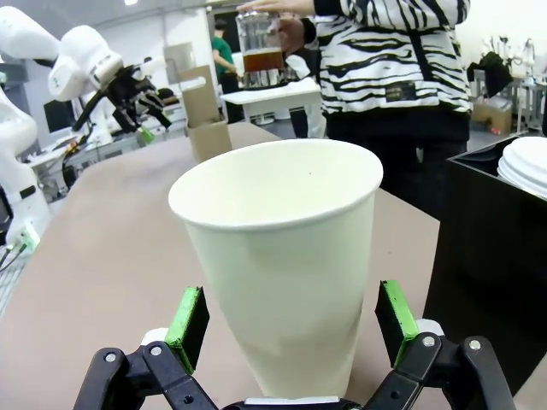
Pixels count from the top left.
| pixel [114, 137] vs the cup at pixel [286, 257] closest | The cup at pixel [286, 257] |
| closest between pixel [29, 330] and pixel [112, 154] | Pixel [29, 330] |
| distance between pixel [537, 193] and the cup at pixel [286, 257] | 155mm |
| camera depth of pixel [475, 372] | 69mm |
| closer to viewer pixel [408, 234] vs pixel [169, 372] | Pixel [169, 372] |
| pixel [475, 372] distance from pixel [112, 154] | 2397mm |
